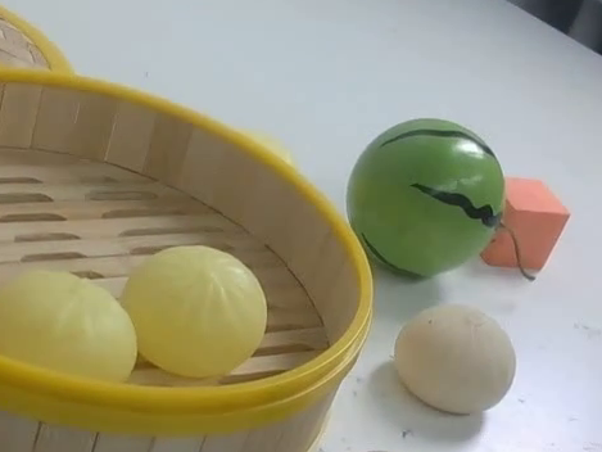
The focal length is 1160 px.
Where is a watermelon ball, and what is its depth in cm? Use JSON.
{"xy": [424, 181], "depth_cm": 54.2}
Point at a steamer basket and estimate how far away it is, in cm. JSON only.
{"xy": [87, 175], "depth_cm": 53.0}
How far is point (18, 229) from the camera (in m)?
0.483
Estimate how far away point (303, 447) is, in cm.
42.2
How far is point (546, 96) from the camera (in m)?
0.864
